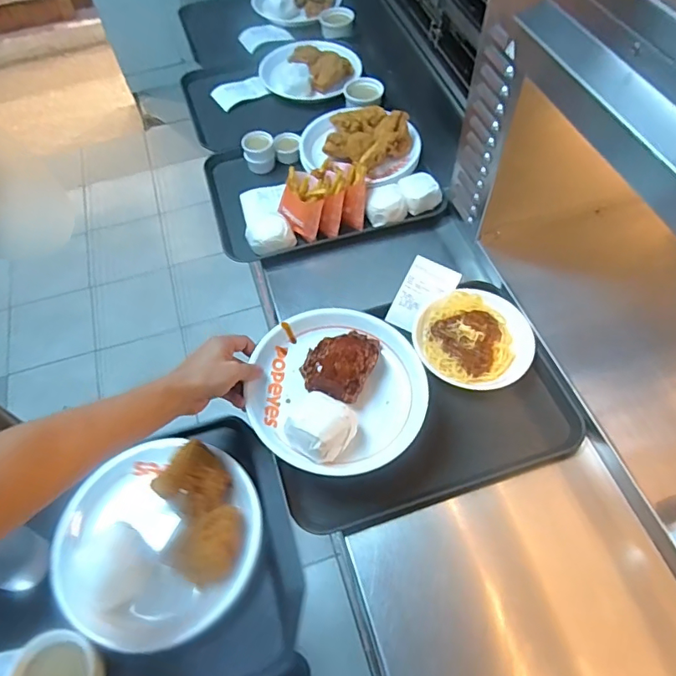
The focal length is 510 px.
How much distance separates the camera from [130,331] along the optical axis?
5.698 feet

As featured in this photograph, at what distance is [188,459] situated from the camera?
0.59 meters

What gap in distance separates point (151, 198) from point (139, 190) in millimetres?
72

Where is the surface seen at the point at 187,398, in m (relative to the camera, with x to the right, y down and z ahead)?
(-0.158, 0.064, 0.531)

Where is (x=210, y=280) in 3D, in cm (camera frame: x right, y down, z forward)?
(-45.9, -20.6, 181.8)

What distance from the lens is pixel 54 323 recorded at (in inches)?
68.83

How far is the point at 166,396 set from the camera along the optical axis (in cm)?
49.8

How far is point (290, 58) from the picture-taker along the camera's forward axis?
109.9 centimetres

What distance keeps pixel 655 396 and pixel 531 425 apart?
160 millimetres

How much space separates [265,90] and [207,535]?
932 millimetres

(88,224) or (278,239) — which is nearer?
(278,239)

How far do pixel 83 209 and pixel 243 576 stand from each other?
1.92 metres

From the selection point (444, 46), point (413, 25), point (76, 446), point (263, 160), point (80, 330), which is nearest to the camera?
point (76, 446)

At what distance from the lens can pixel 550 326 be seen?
2.479 ft

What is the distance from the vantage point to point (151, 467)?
0.63 meters

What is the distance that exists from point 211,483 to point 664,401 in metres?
0.58

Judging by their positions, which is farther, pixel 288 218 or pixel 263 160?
pixel 263 160

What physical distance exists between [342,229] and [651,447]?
1.824ft

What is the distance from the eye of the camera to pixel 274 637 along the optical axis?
527 millimetres

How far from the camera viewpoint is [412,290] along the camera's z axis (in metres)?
0.79

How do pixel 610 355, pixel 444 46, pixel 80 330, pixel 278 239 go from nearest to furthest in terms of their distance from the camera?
pixel 610 355, pixel 278 239, pixel 444 46, pixel 80 330

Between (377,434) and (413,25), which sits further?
(413,25)

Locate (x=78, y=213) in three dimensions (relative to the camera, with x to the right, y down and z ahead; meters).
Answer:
(-1.043, -0.499, 2.029)
